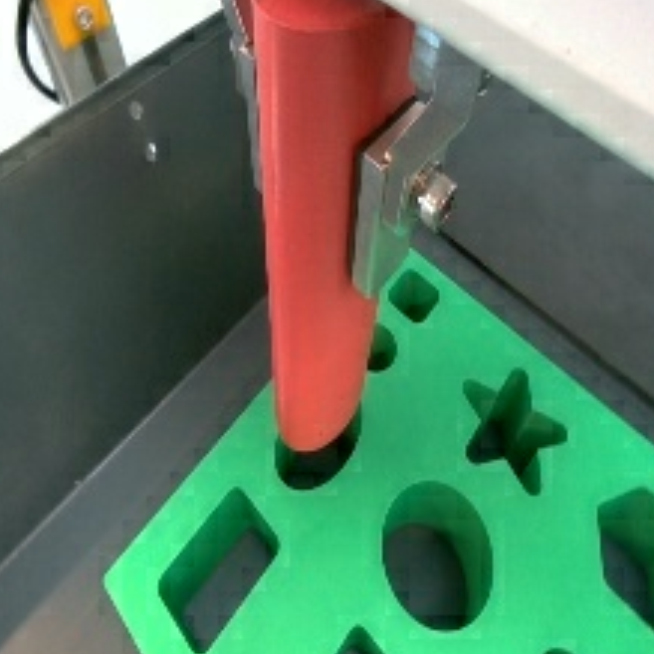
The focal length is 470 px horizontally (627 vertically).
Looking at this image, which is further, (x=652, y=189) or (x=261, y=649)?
(x=652, y=189)

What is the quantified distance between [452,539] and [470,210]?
0.192 meters

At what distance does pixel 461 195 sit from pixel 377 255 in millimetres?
269

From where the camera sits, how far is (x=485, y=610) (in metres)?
0.217

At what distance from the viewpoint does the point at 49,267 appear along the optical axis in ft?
0.787

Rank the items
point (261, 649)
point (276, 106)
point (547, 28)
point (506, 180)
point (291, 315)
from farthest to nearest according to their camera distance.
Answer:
point (506, 180) > point (261, 649) > point (291, 315) > point (276, 106) > point (547, 28)

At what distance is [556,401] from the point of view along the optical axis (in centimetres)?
26.4

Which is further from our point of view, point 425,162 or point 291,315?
point 291,315

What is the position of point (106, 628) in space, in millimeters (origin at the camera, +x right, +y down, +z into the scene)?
(-122, 125, 255)

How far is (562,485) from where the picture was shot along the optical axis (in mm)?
243

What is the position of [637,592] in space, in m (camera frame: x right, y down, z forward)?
(0.170, 0.109, 0.266)

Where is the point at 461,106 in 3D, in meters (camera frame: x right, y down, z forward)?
(0.030, -0.037, 0.103)

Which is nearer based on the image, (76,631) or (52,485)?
(76,631)

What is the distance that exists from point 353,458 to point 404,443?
0.092 ft

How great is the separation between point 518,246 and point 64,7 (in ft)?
1.052

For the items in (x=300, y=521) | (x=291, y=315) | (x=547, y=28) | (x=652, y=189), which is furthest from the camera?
(x=652, y=189)

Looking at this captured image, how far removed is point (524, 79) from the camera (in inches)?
2.62

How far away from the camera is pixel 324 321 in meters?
0.151

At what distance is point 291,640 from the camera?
0.690 feet

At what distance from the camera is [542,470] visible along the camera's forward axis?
0.247 metres

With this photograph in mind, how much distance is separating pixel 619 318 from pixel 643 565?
119 millimetres

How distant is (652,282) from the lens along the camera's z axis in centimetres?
31.1

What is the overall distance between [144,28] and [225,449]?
459 millimetres
